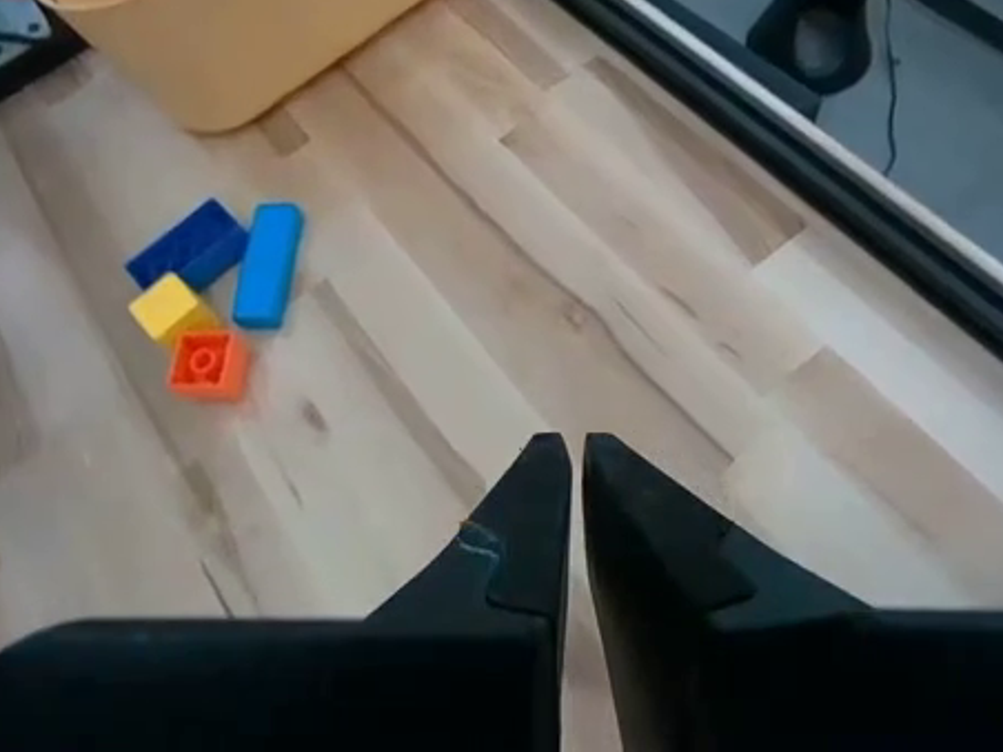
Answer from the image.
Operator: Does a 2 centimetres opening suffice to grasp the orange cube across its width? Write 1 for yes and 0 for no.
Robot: 0
